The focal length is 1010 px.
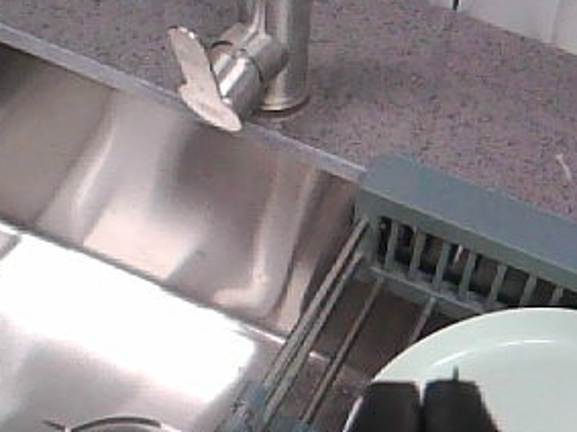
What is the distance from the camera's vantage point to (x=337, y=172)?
0.615 m

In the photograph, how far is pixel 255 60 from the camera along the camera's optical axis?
57.7 centimetres

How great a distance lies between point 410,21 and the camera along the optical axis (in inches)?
27.38

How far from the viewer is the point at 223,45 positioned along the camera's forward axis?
0.580 m

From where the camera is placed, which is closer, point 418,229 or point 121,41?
point 418,229

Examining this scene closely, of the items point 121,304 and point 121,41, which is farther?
point 121,304

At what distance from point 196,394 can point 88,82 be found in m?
0.229

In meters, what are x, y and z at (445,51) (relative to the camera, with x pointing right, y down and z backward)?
(0.106, -0.112, -0.676)

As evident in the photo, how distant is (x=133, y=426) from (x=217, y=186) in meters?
0.178

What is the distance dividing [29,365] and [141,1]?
0.876 feet

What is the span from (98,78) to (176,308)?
0.193 metres

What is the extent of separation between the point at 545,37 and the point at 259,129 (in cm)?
21.7

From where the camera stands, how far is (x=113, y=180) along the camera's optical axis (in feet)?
2.353

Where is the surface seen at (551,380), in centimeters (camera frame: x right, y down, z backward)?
(14.8, 9.3, -55.5)

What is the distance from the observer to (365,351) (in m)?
0.617

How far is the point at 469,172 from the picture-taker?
23.84 inches

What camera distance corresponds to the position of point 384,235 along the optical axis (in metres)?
0.620

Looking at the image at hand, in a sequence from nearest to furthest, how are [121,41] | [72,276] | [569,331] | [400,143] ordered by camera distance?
1. [569,331]
2. [400,143]
3. [121,41]
4. [72,276]

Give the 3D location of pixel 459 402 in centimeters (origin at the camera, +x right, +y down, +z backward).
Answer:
(1.9, 2.0, -10.8)

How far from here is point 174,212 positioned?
2.337 feet

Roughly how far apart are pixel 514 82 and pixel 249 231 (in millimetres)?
204

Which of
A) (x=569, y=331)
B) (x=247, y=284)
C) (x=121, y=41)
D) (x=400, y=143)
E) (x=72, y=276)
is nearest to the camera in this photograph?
(x=569, y=331)

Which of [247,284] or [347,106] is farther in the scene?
[247,284]
